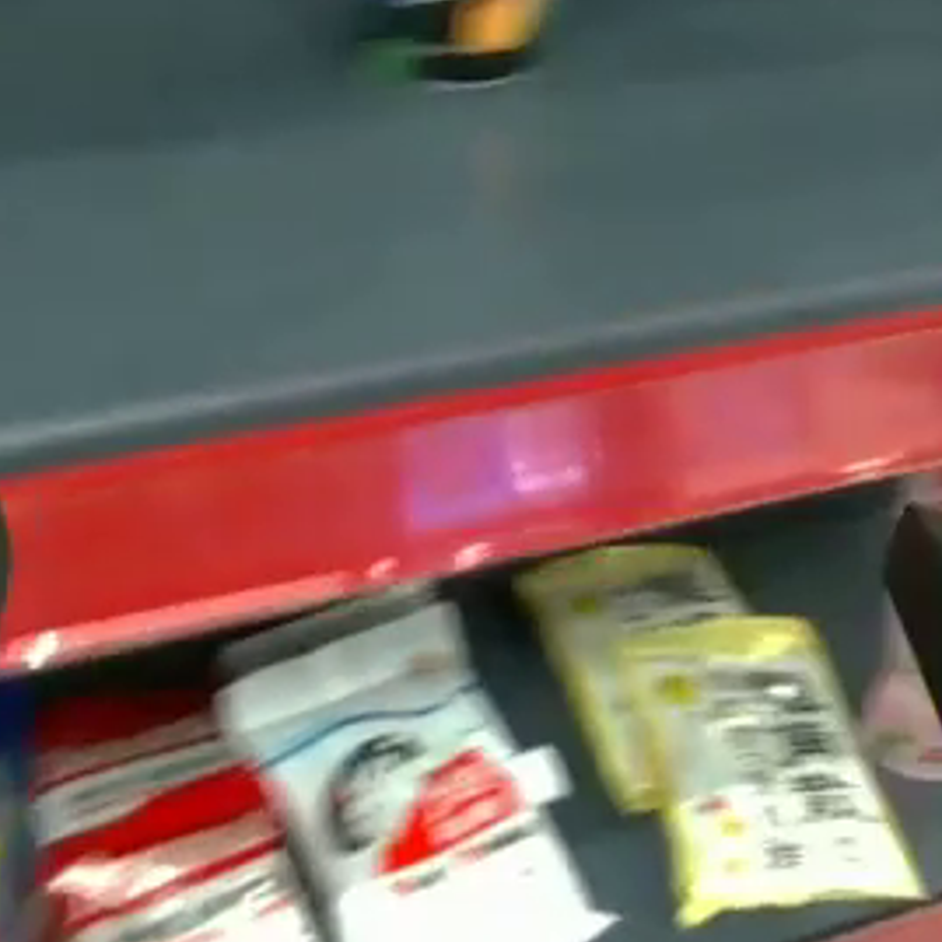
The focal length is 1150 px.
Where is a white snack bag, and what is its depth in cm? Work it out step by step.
Pixel: (365, 730)
Opposite edges: (313, 871), (552, 764)
Apparent span = √((552 - 313)² + (871 - 764)²) = 262 px
Actual span ≈ 15.1 cm
Depth = focal length × actual span / apparent span = 1150 × 15.1 / 262 = 66.3 cm
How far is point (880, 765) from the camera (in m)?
0.688
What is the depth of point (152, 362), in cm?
26.5
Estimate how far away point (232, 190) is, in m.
0.328
